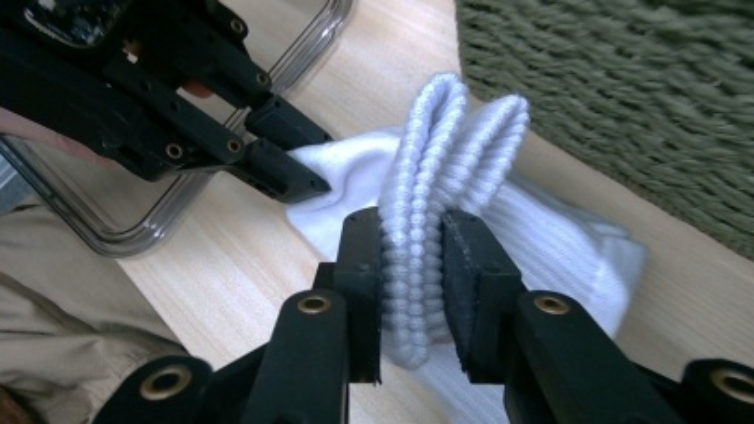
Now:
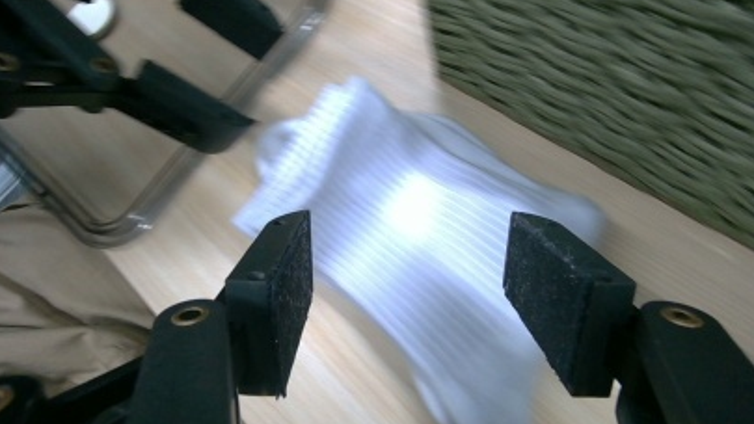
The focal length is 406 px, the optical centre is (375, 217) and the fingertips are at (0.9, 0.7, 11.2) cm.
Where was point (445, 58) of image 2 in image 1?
[476, 72]
